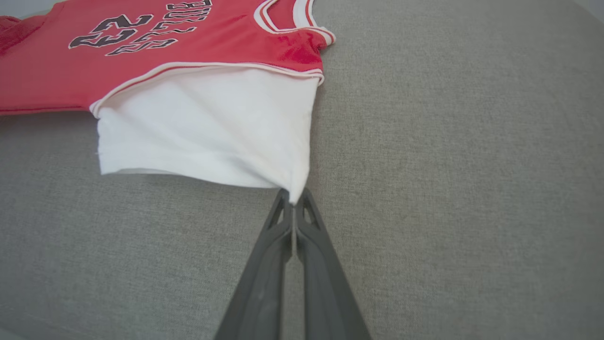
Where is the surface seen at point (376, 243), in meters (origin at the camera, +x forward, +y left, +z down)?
(0.136, -0.044, 0.044)

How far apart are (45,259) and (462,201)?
0.927ft

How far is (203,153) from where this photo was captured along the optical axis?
0.138 metres

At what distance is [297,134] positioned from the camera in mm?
141

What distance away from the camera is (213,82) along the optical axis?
0.542 feet

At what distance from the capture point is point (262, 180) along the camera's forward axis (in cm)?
12.9

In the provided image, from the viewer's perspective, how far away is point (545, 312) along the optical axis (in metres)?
0.116

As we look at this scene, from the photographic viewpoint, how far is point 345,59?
20.2 cm

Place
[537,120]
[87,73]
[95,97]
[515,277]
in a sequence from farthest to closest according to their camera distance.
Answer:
[87,73] > [95,97] > [537,120] > [515,277]

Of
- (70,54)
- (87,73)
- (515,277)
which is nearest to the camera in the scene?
(515,277)

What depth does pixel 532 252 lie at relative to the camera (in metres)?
0.125

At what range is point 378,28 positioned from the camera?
0.227 m

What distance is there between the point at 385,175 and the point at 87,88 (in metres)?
0.251

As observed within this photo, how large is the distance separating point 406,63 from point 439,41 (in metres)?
0.051

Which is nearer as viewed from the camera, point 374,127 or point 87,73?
point 374,127

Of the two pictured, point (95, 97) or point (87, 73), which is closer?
point (95, 97)

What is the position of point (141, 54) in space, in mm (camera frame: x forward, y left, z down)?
(212, 149, -107)

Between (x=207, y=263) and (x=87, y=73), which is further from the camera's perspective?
(x=87, y=73)

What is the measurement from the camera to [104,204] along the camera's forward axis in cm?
16.0

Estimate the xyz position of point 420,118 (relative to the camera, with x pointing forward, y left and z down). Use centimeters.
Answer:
(16.7, -8.5, -3.6)

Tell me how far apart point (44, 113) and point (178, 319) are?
228mm

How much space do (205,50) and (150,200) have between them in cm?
13.8

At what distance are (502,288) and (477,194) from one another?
53 millimetres
